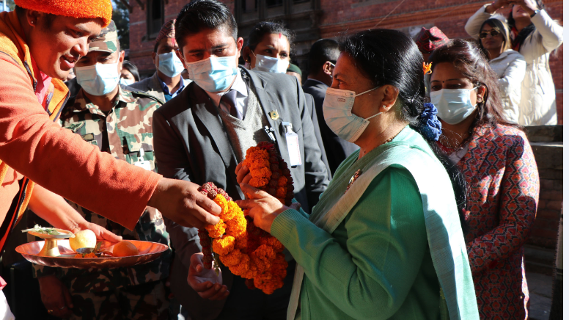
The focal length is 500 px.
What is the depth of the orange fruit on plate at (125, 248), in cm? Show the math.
Edge pixels: (112, 252), (138, 249)
Actual size ≈ 12.6 cm
Size in pixels = √((138 − 112)² + (252 − 249)²) = 26 px
Distance = focal length × actual size / size in pixels = 500 × 12.6 / 26 = 242.3 cm
